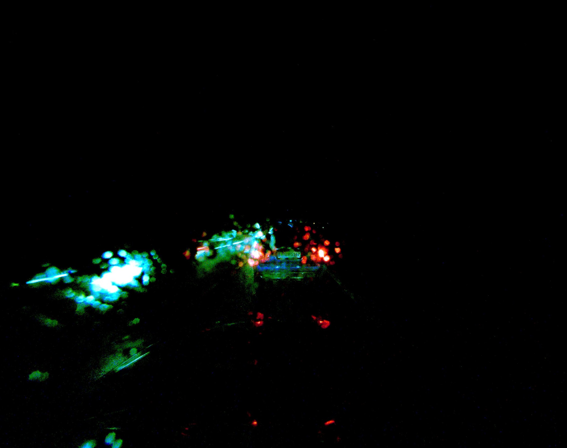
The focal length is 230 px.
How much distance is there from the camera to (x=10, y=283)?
564 centimetres

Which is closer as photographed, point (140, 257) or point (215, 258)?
point (140, 257)

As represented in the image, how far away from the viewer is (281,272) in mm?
5315

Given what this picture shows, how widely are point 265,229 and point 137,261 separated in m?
2.95

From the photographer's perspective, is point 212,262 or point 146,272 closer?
point 146,272

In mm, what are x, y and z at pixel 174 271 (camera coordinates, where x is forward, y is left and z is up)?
(5932, 2786, -1200)

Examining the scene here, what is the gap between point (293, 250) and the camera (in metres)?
5.39

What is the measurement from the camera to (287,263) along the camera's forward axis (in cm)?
535

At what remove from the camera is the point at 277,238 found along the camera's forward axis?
5.41m

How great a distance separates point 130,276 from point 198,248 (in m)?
2.79

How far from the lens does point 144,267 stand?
5.28m

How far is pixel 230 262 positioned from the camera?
10.6 metres

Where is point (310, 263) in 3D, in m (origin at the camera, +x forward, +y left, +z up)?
(5.36, -0.61, -0.91)

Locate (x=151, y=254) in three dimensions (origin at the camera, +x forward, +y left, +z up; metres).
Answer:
(5.53, 3.13, -0.72)

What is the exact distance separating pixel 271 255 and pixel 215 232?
150ft

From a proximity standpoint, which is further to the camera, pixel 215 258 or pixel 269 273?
pixel 215 258

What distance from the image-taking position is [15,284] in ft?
18.0

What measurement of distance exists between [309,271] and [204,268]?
449 centimetres

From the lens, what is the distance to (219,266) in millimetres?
9551

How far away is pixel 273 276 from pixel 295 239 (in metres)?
0.99

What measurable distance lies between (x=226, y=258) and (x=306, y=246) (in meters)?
7.70
